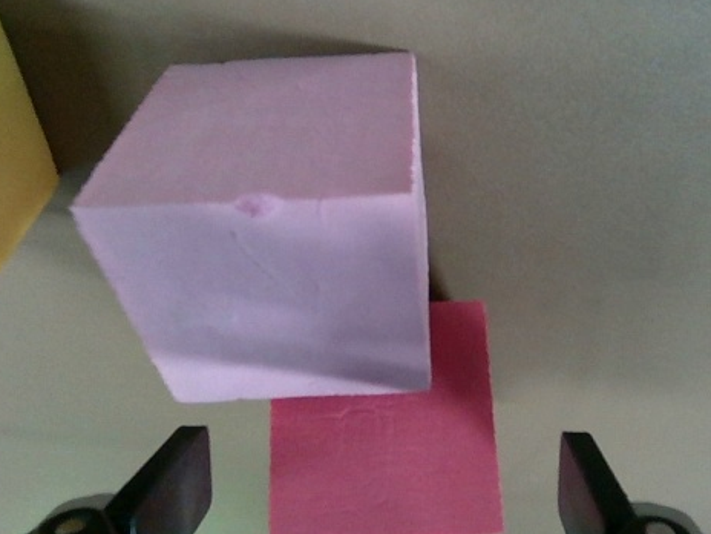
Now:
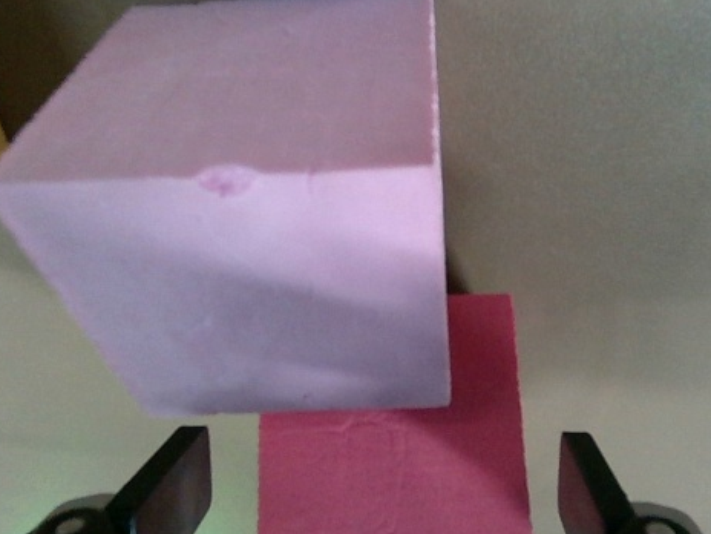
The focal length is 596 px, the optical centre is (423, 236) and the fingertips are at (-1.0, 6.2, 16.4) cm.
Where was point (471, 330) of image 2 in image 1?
[449, 330]
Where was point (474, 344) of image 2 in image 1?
[452, 342]
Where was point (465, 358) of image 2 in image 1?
[444, 353]
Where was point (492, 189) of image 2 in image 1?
[468, 213]
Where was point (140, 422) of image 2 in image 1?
[156, 415]
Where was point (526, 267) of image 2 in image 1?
[500, 279]
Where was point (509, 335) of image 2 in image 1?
[482, 335]
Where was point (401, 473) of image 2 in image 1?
[390, 452]
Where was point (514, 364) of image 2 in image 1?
[486, 359]
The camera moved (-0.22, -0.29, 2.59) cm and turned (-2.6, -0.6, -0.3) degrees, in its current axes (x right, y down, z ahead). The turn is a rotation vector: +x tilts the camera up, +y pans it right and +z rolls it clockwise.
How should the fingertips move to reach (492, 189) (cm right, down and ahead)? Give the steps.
Same point in image 1: (468, 213)
Lens distortion: small
With the camera's turn undone = (468, 213) rotated by (2.6, 0.6, 0.3) degrees = (475, 186)
Parallax in x = 475 - 492 = -17 px
Pixels from centre = 475 - 423 = 52 px
Depth = (focal length × move right - pixels from centre × move ahead) / parallax = (596 × (-0.22) - 52 × 2.59) / (-17) = (-131.12 - 134.68) / (-17) = -265.8 / (-17) = 15.6 cm
Right of the camera = (x - centre x) × depth / focal length = (492 - 423) × 15.6 / 596 = 1.8 cm
Down from the camera = (y - centre y) × depth / focal length = (189 - 236) × 15.6 / 596 = -1.2 cm
Offset = (right, down, depth) - fingertips = (1.8, -1.2, 15.6) - (-1.0, 6.2, 16.4) = (2.8, -7.4, -0.8) cm
Is that point where the fingertips would close? no
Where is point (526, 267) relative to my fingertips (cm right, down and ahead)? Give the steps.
Same point in image 1: (500, 279)
Lens distortion: small
With the camera's turn undone = (500, 279) rotated by (2.6, 0.6, 0.3) degrees = (506, 252)
Parallax in x = 506 - 526 = -20 px
Pixels from centre = 506 - 423 = 83 px
Depth = (focal length × move right - pixels from centre × move ahead) / parallax = (596 × (-0.22) - 83 × 2.59) / (-20) = (-131.12 - 214.97) / (-20) = -346.09 / (-20) = 17.3 cm
Right of the camera = (x - centre x) × depth / focal length = (526 - 423) × 17.3 / 596 = 3.0 cm
Down from the camera = (y - centre y) × depth / focal length = (267 - 236) × 17.3 / 596 = 0.9 cm
Offset = (right, down, depth) - fingertips = (3.0, 0.9, 17.3) - (-1.0, 6.2, 16.4) = (4.0, -5.3, 0.9) cm
Is that point where the fingertips would close? no
